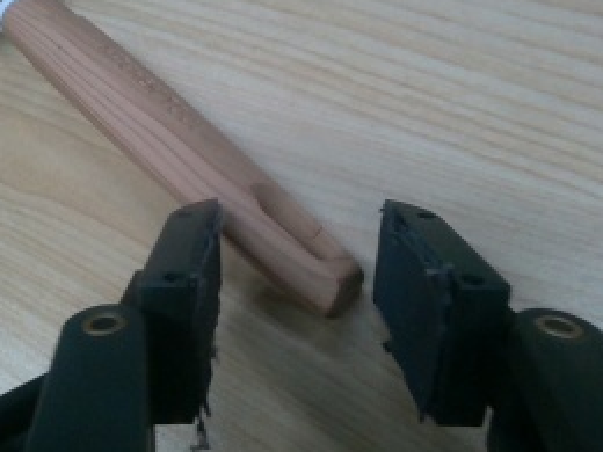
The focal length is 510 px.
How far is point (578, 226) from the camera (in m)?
0.11
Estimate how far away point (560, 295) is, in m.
0.10
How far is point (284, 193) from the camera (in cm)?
12.2
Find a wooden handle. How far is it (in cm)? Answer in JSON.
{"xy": [121, 98], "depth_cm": 13.0}
